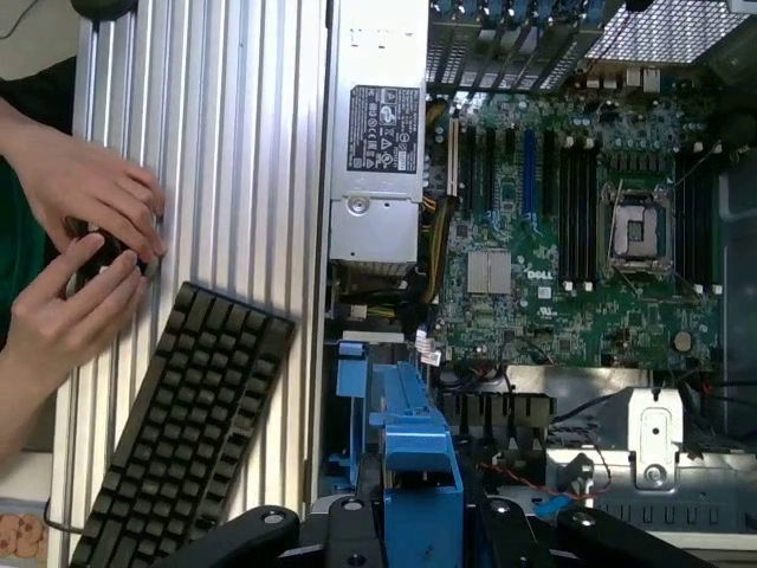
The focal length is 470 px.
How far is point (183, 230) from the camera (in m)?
0.496
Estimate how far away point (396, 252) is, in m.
0.334
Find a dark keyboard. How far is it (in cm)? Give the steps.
Position in the image: (221, 349)
Edge pixels: (127, 422), (239, 467)
Apparent size = √((239 − 127)² + (467 − 422)²) = 121 px
True size ≈ 11.9 cm
Depth = focal length × true size ÷ apparent size = 470 × 11.9 ÷ 121 = 46.2 cm
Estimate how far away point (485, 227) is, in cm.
48.2
